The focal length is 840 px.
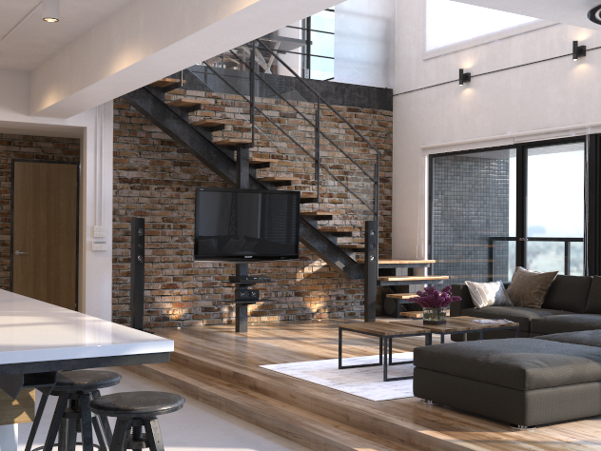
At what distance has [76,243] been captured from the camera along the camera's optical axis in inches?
422

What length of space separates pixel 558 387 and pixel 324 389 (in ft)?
5.62

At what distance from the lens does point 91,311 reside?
356 inches

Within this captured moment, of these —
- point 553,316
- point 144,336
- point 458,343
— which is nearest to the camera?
point 144,336

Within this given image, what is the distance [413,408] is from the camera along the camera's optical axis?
506cm

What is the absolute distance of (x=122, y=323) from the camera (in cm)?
920

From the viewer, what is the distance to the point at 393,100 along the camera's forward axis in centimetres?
1097

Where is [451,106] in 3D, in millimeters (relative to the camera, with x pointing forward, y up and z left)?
(9936, 1418, -1792)

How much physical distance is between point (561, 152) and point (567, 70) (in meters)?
0.83

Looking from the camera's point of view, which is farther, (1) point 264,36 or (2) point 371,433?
(1) point 264,36

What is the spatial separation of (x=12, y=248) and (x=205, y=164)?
9.28 feet

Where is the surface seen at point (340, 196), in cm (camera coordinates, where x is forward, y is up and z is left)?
(943, 32, -46)

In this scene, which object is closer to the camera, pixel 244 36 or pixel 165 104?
pixel 244 36

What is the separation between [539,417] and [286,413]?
1.69 metres

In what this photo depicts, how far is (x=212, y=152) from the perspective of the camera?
9.22 meters

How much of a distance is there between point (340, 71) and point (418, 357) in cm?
597

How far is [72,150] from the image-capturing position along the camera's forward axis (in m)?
10.7

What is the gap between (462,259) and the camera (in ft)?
32.2

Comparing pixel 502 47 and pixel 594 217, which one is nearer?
pixel 594 217

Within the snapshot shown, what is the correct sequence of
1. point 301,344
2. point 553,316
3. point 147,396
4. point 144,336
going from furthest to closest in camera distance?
point 301,344 → point 553,316 → point 147,396 → point 144,336

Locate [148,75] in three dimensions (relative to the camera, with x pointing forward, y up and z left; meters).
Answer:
(6.37, 1.11, 1.12)

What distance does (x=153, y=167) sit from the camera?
9374mm

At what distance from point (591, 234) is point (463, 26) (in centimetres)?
307
